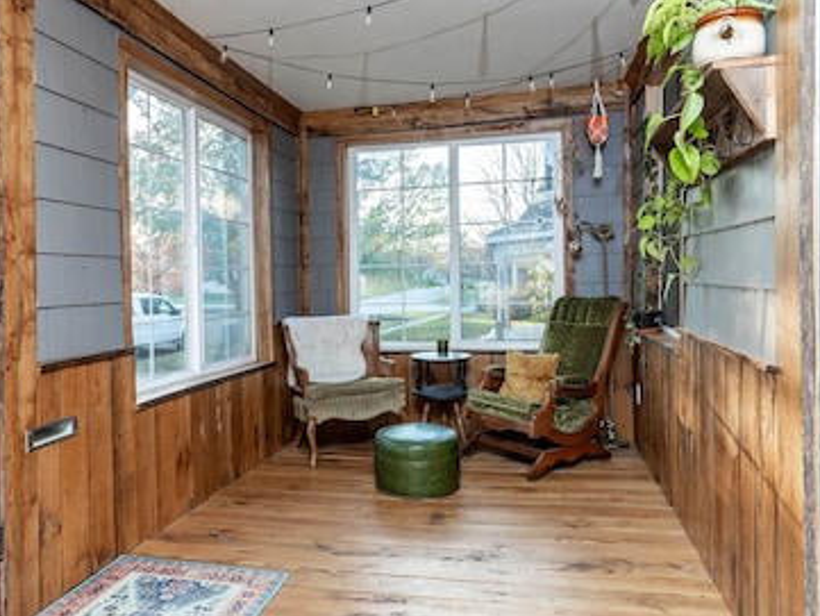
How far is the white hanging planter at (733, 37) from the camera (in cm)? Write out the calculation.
Edges: (691, 43), (765, 28)
True size ≈ 21.2 cm
Apparent size = √((765 − 691)² + (43 − 28)²) = 76 px
Focal length ≈ 670 px
Depth = focal length × true size / apparent size = 670 × 21.2 / 76 = 186.9 cm
